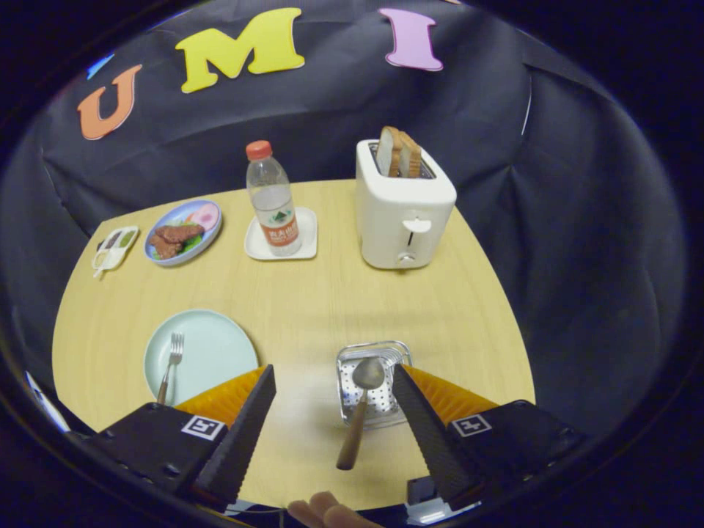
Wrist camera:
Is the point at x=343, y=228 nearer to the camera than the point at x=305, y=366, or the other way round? The point at x=305, y=366.
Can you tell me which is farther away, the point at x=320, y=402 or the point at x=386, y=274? The point at x=386, y=274.
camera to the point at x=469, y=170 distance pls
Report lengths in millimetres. Approximately 699 mm.
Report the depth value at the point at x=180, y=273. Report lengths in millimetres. Approximately 379 mm.
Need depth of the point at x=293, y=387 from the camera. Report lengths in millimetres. Approximately 271 mm.
